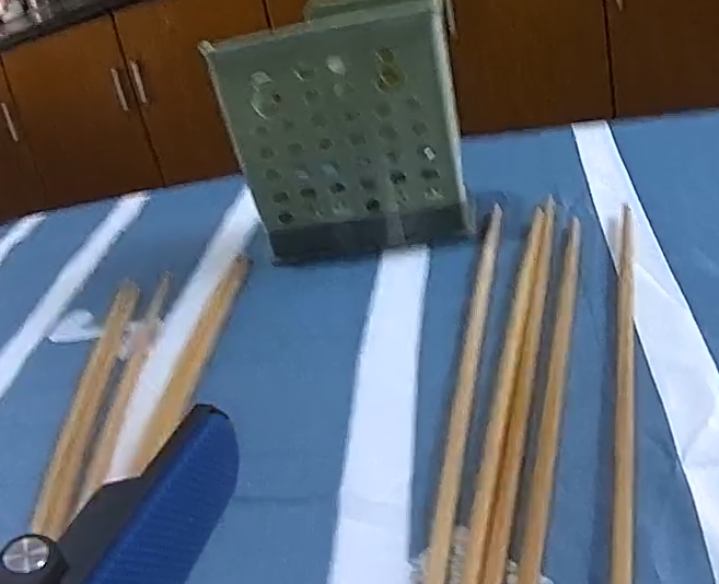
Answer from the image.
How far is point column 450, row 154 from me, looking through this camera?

approx. 36.4 cm

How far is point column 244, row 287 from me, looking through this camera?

approx. 40.8 cm

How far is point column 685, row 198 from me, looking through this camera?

approx. 36.9 cm

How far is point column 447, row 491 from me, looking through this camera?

approx. 24.1 cm

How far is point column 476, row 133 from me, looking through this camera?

approx. 151.6 cm

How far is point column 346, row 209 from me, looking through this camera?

approx. 39.2 cm

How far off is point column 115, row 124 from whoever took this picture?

approx. 157.1 cm

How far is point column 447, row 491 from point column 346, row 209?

approx. 19.7 cm

